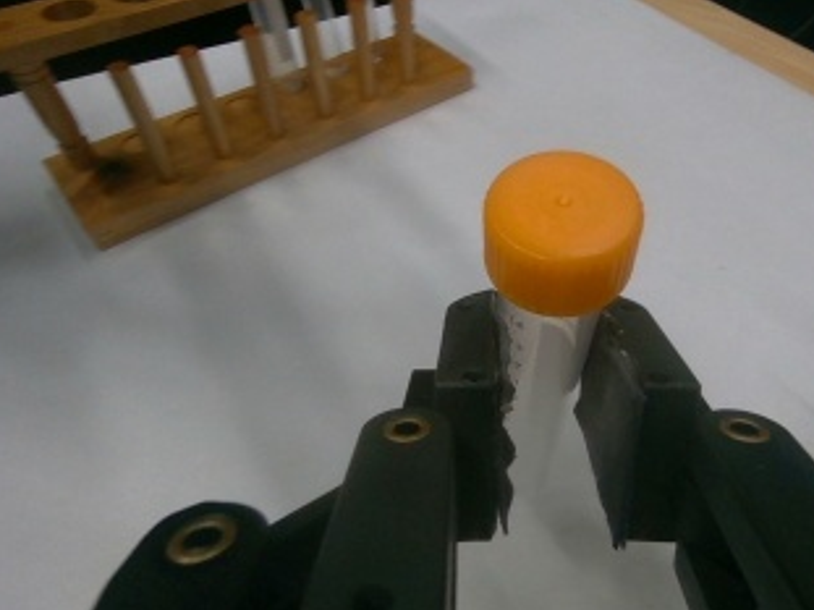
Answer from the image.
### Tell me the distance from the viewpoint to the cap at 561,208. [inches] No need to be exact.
That's 2 in.

